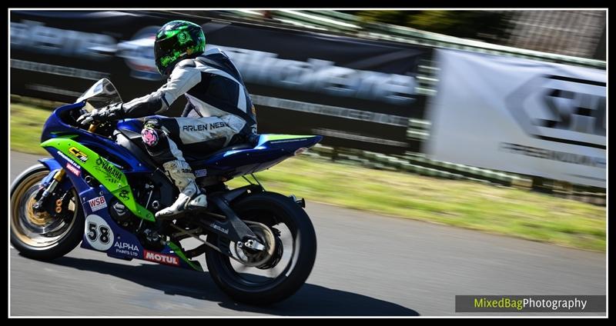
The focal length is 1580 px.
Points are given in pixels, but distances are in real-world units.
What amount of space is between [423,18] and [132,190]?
16.5 meters

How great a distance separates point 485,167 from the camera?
20.0 m

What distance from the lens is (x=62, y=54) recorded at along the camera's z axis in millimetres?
23047

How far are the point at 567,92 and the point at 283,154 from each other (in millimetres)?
9480

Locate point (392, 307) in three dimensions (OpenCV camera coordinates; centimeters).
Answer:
(58, 100, 1095)

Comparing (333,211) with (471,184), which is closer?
(333,211)

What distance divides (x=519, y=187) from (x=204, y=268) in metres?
8.58

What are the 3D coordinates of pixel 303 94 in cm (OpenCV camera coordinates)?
(-6, -92, 2114)

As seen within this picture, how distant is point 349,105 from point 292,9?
4.74 m

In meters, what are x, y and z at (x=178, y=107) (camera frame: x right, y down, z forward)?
(-1.83, -0.79, 22.36)

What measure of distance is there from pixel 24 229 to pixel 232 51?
33.3ft

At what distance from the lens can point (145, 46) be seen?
22375 mm

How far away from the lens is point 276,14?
82.7 ft

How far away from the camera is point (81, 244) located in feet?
37.2

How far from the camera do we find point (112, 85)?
1145 cm

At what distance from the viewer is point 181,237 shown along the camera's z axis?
36.4ft

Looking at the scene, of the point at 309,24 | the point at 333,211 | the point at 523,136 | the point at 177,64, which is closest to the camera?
the point at 177,64

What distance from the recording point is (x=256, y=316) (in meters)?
10.1

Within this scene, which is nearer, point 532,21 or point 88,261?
point 88,261

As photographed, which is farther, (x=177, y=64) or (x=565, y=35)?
(x=565, y=35)

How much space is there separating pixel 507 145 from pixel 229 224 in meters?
9.59

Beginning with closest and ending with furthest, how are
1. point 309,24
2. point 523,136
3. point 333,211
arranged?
point 333,211, point 523,136, point 309,24

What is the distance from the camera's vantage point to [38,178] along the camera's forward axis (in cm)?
1195
